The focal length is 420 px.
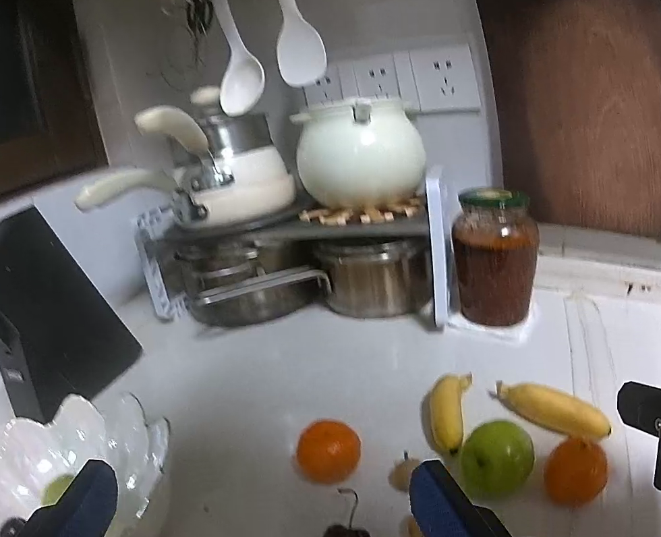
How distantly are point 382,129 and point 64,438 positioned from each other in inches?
17.62

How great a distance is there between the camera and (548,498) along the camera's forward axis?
0.733 feet

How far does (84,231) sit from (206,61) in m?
0.306

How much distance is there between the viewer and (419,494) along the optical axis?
0.099 m

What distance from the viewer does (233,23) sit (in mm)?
486

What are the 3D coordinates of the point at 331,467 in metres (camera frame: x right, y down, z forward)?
(0.004, 0.132, 0.257)

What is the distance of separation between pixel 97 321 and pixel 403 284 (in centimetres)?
36.4

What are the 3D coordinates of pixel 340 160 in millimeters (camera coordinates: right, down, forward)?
(14, -122, 460)

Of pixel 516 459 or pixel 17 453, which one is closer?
pixel 516 459

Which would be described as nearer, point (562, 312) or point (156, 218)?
point (562, 312)

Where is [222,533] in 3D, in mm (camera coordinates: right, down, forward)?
(-68, 175, 228)

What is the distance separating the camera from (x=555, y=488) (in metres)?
0.212

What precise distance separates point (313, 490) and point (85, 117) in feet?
2.117

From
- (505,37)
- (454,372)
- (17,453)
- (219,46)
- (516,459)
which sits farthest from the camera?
(219,46)

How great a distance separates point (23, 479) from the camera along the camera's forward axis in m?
0.238

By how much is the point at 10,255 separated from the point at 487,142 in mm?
584

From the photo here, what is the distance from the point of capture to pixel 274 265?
1.706 ft

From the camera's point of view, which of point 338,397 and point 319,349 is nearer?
point 338,397

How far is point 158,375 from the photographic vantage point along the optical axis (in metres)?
0.443

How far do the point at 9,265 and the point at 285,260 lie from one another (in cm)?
32.7

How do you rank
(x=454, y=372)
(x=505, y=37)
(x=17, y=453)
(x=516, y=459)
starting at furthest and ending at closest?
1. (x=505, y=37)
2. (x=454, y=372)
3. (x=17, y=453)
4. (x=516, y=459)

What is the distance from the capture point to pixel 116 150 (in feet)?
1.978

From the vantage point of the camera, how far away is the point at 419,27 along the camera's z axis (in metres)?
0.501
